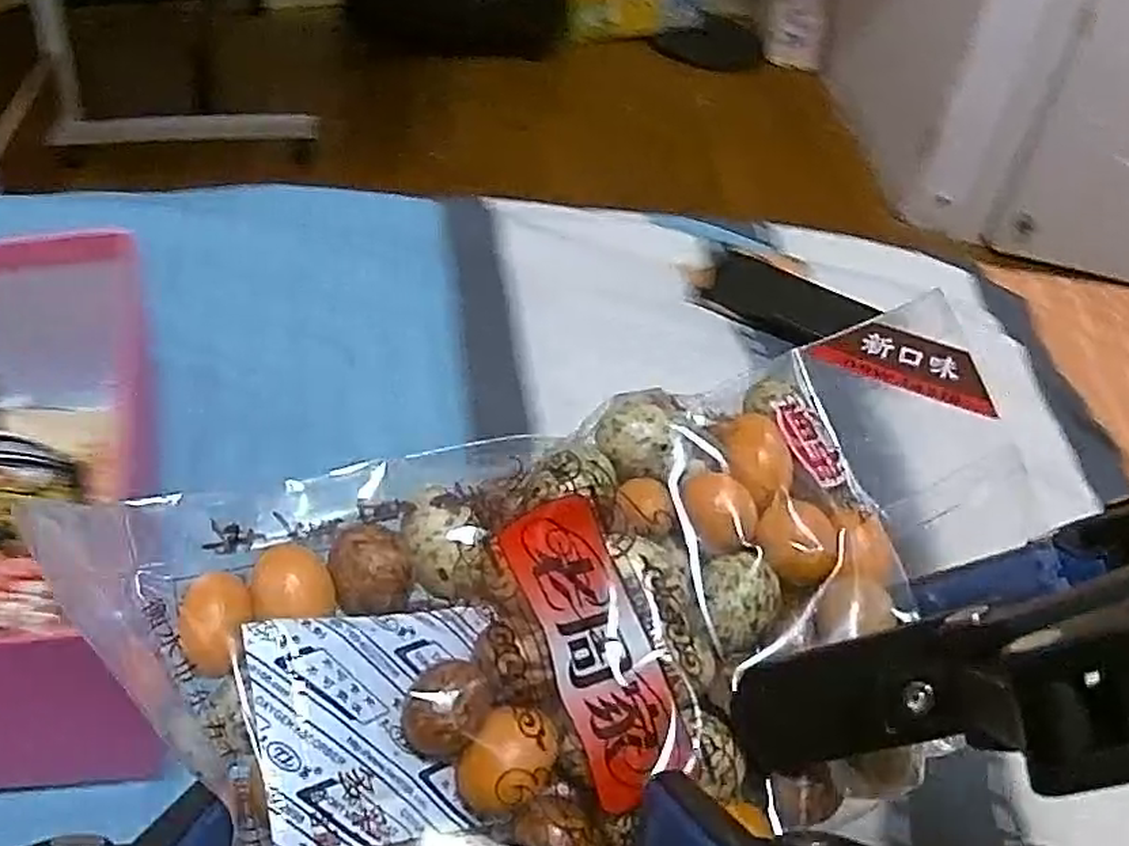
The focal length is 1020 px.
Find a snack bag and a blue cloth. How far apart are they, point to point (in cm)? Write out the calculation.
Snack bag: at (434, 681), depth ≈ 17.5 cm
Blue cloth: at (305, 314), depth ≈ 53.4 cm
Offset in the image plane ≈ 16.6 cm
Depth offset = 53.4 - 17.5 = 35.9 cm
Total distance = √(offset in the image plane² + depth offset²) = √(16.6² + 35.9²) = 39.6 cm
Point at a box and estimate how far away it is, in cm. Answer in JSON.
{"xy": [41, 319], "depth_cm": 43.6}
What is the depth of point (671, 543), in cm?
18.8
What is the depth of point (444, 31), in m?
1.510
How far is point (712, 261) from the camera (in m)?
0.587
